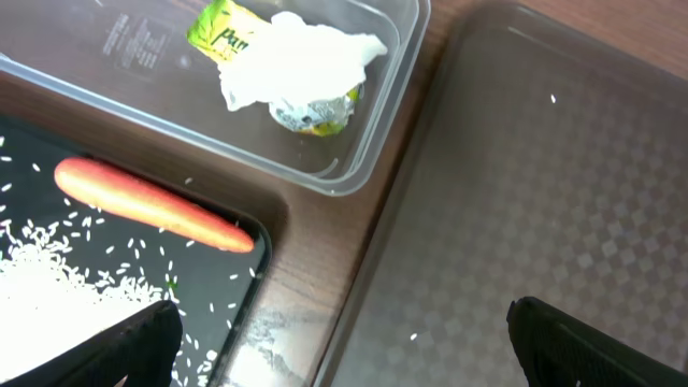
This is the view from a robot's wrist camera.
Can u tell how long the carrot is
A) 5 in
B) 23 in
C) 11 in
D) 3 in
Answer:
A
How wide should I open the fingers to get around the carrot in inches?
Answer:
1 in
